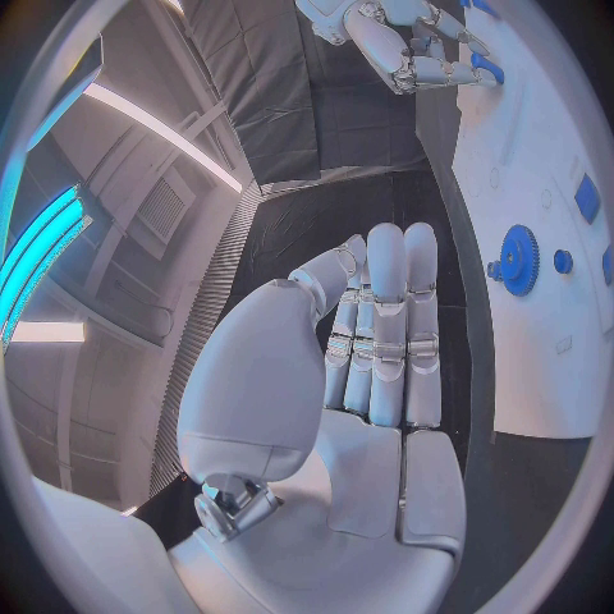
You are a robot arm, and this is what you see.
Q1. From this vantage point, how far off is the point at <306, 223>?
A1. Around 107.8 cm

